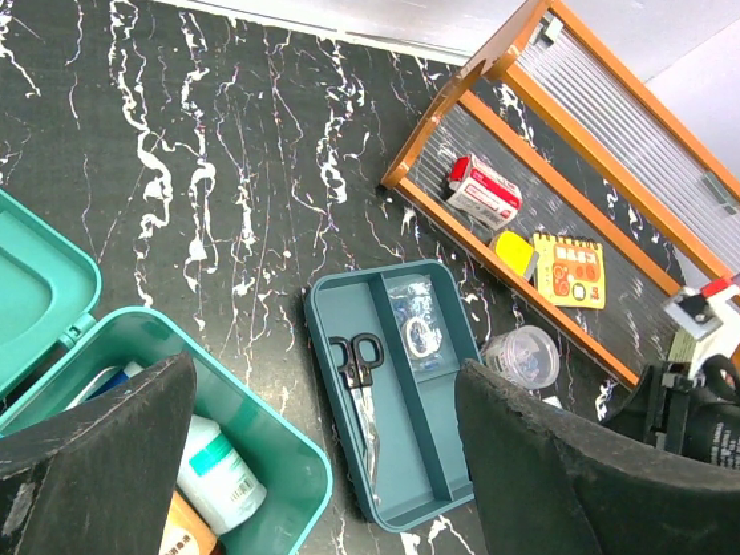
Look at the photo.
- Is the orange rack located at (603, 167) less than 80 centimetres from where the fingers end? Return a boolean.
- True
